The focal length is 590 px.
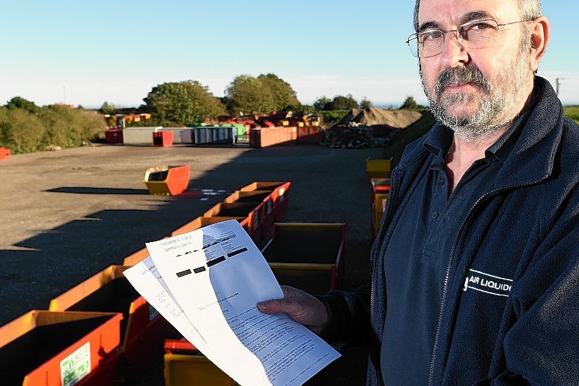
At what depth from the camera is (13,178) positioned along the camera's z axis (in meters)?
27.0

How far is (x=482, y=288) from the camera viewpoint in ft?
5.44

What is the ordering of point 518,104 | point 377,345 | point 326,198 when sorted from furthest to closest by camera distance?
point 326,198 → point 377,345 → point 518,104

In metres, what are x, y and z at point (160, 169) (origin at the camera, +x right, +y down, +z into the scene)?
(-5.01, -0.89, 22.65)

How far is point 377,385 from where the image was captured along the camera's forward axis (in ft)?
7.24

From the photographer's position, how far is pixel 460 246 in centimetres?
174

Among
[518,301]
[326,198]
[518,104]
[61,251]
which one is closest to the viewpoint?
[518,301]

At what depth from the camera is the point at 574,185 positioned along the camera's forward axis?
5.05 ft

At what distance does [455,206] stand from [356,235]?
13.2 metres

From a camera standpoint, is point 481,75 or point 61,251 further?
point 61,251

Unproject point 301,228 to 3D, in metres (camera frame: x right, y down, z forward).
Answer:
(0.23, 0.71, 11.75)

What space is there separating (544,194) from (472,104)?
398 mm

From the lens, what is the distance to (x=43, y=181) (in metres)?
25.8

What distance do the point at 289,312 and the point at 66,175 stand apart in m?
28.3

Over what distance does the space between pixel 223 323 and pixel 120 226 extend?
1510 cm

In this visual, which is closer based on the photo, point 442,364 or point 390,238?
point 442,364

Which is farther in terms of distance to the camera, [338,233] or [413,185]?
[338,233]

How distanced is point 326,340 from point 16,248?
13.5 m

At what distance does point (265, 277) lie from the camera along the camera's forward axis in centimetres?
218

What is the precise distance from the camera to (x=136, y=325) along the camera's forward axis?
7.22 meters

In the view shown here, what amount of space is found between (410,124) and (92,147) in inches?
977

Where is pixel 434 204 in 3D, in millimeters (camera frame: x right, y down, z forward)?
(504, 43, 2060)

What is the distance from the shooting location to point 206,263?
2059mm
